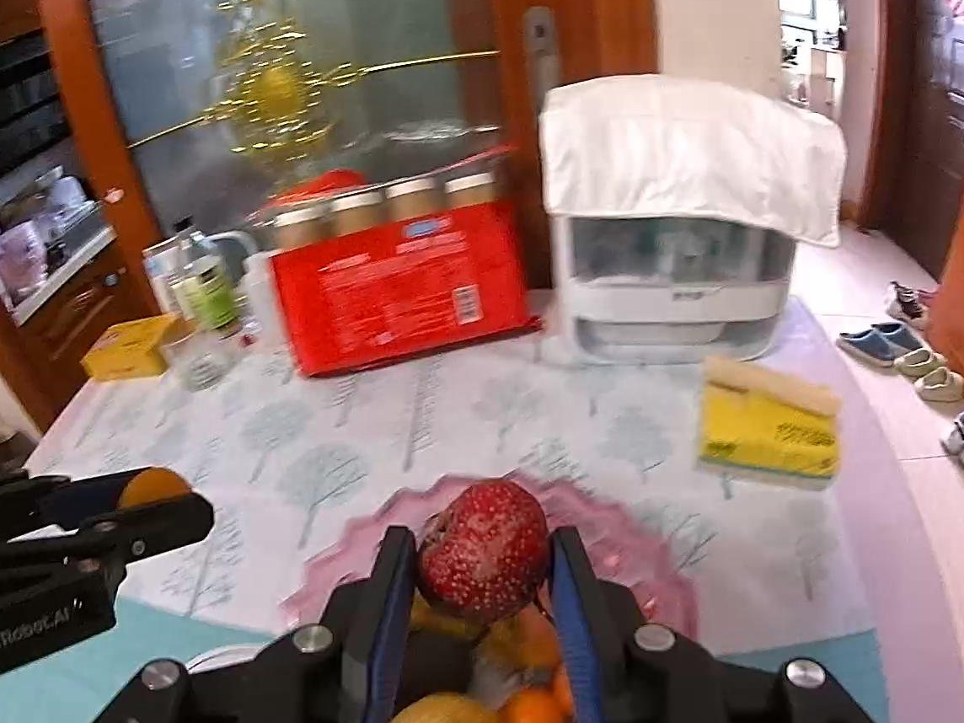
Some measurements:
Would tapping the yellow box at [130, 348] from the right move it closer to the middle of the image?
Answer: no
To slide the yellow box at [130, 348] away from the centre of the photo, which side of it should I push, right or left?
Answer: right
